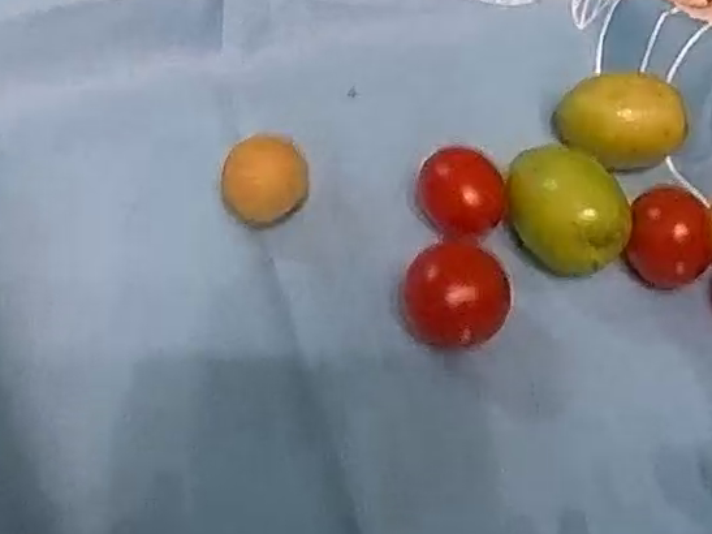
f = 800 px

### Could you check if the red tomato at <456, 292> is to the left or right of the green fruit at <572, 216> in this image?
left

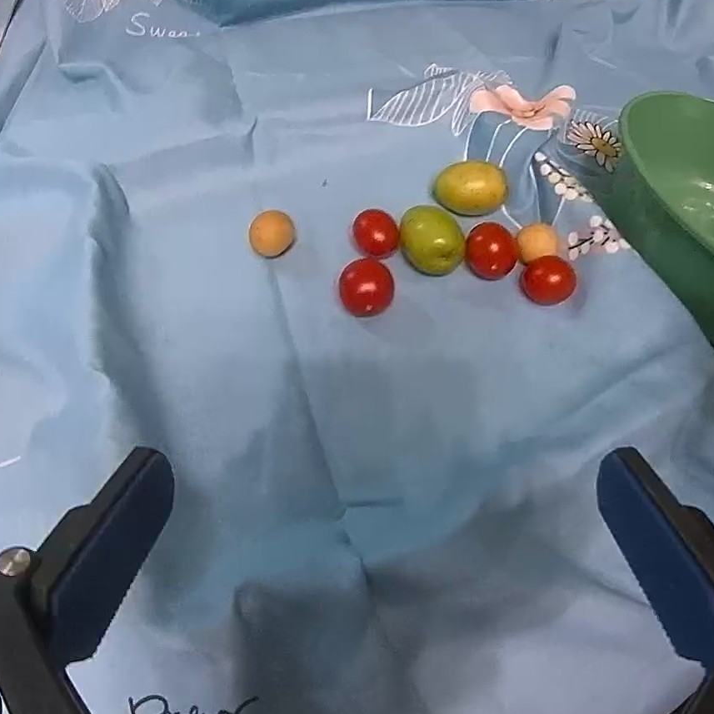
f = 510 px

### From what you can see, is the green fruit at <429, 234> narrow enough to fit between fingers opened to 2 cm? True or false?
false

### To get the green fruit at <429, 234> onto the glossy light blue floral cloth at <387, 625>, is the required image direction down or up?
down

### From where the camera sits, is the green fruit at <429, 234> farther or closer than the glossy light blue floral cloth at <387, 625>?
farther

